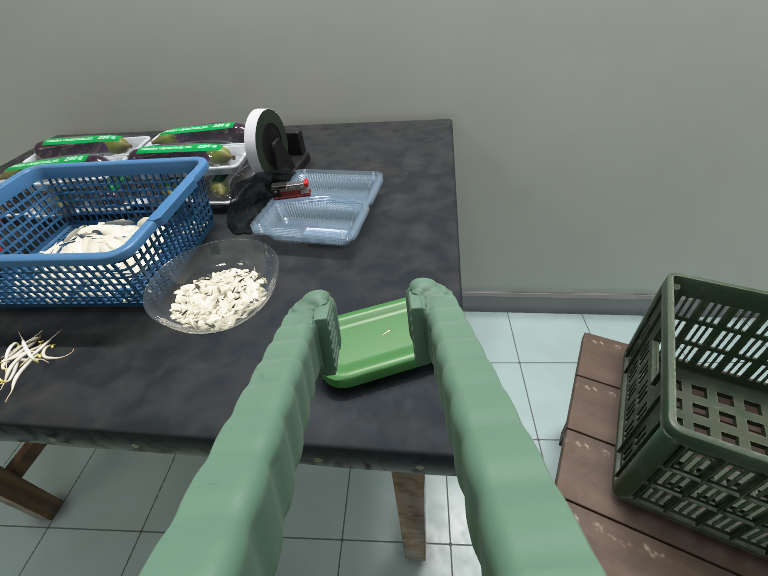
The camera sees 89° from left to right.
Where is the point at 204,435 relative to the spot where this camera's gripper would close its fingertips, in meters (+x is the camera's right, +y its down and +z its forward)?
(-0.184, 0.138, 0.178)

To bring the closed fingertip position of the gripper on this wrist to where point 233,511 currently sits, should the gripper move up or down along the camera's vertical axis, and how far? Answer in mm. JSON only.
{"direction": "down", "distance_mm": 30}

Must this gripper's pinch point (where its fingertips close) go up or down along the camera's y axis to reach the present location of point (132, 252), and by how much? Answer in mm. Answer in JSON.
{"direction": "up", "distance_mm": 63}

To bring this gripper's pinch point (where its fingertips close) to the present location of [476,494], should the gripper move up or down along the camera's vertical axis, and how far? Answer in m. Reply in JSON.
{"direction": "down", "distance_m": 0.026}

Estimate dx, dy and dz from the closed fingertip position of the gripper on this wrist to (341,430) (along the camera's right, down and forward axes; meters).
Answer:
(-0.038, 0.129, 0.170)

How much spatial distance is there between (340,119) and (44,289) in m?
0.80

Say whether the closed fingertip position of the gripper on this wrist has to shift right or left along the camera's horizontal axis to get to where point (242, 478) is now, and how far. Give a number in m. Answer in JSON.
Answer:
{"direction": "left", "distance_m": 0.027}

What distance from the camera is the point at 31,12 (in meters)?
0.98

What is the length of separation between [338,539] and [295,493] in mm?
172

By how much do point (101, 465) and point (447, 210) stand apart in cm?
128.3

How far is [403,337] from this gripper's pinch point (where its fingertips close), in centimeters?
23.0

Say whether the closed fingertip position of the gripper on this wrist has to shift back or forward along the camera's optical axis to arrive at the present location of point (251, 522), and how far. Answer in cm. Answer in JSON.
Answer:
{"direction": "back", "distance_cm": 14.8}

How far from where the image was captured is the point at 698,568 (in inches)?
22.53

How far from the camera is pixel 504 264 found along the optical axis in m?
1.36

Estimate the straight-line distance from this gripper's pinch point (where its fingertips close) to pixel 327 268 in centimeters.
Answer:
37.9

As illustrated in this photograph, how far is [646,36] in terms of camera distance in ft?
2.88

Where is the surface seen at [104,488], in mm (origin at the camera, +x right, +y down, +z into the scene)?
(-814, 584, 1128)

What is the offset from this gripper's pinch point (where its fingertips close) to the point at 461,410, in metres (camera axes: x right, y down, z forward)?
(0.029, 0.016, -0.123)

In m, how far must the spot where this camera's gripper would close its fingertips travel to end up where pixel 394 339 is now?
0.23

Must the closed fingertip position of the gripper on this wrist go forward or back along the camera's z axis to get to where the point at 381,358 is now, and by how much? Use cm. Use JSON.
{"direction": "forward", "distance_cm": 20.5}
